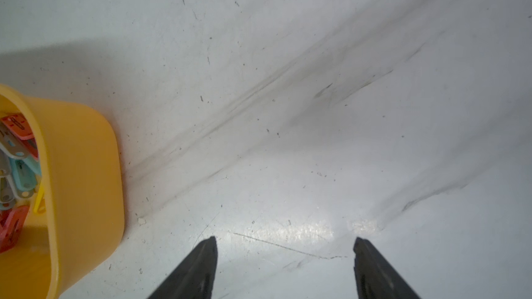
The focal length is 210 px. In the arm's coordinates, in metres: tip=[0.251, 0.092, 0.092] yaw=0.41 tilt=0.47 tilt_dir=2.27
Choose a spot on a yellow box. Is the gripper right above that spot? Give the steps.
Yellow box: pixel (70, 237)
Going straight down, the gripper lands at: (301, 196)
Offset right in the picture ≈ -0.159 m
Offset up in the picture ≈ -0.020 m
Picture right, in the arm's axes = (cos(yaw), sin(yaw)) = (cos(0.41), sin(0.41)) = (0.917, 0.399)
Picture up, in the arm's axes = (-sin(yaw), cos(yaw)) = (-0.399, 0.917)
Move = offset right * picture right + offset up * picture up = -0.159 * (0.917, 0.399) + (-0.020) * (-0.399, 0.917) = (-0.138, -0.082) m
Target = tip + move = (0.251, 0.092) + (-0.138, -0.082) = (0.113, 0.010) m
Length of the move = sqrt((-0.138)^2 + (-0.082)^2) = 0.161 m
Lined up (within 0.02 m)? 0.161 >= 0.02, so no
